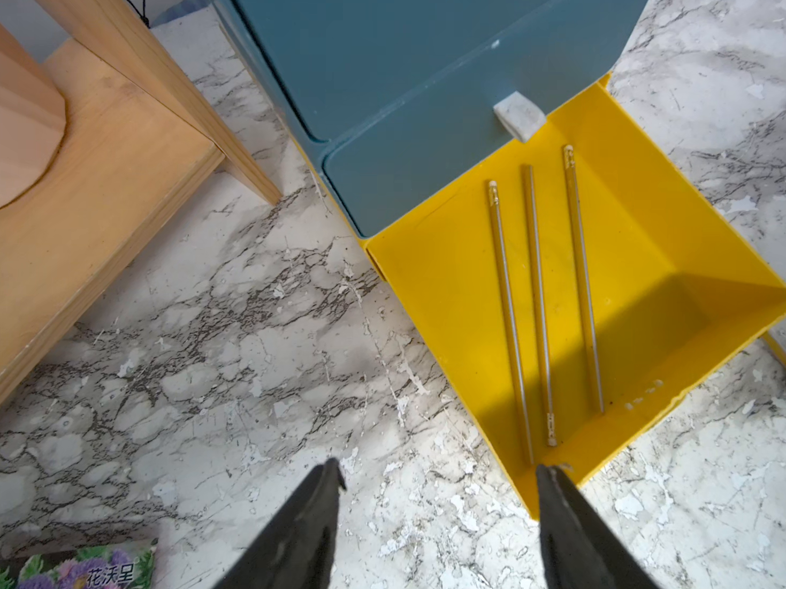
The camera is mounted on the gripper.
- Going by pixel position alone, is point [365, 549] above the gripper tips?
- no
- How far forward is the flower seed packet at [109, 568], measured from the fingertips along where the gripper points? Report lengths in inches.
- 2.2 inches
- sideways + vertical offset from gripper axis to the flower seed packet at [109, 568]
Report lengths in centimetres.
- left by 19.4 centimetres, then down by 15.3 centimetres
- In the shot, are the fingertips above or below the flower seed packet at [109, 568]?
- above
